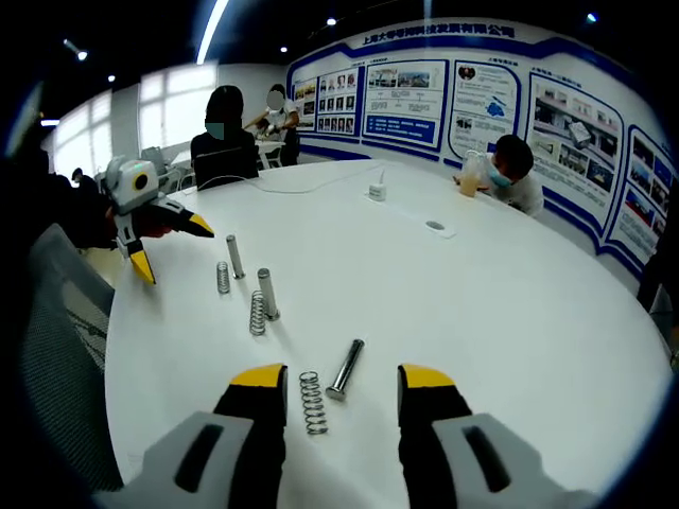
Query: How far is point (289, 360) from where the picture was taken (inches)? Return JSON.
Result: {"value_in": 7.1}
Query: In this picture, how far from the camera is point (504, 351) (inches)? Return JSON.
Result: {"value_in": 7.3}
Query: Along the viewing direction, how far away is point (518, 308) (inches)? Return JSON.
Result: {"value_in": 9.5}
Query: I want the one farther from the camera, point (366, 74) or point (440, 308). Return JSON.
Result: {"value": "point (366, 74)"}
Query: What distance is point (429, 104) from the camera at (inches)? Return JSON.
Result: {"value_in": 69.5}
